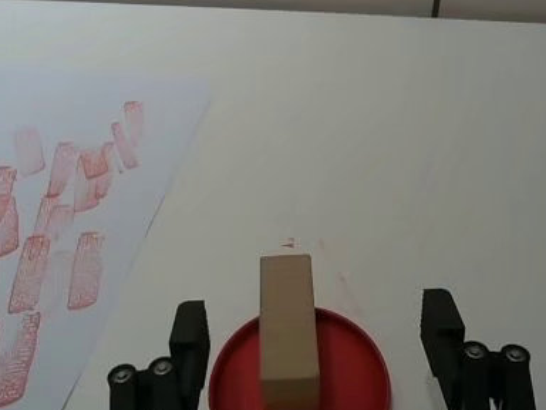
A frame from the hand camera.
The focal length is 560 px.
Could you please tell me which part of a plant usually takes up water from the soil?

The roots

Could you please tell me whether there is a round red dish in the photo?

Yes, there is a round red dish near the bottom of the photo.

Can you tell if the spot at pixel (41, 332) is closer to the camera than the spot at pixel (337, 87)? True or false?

True

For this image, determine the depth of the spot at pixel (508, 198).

Its depth is about 26.6 cm.

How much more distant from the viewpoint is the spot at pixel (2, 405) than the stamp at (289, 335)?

About 3.9 cm.

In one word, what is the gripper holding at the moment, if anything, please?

Nothing

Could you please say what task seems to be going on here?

It looks like a block is being used to stamp red marks onto paper.

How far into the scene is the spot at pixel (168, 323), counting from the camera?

Somewhere near 23.7 cm.

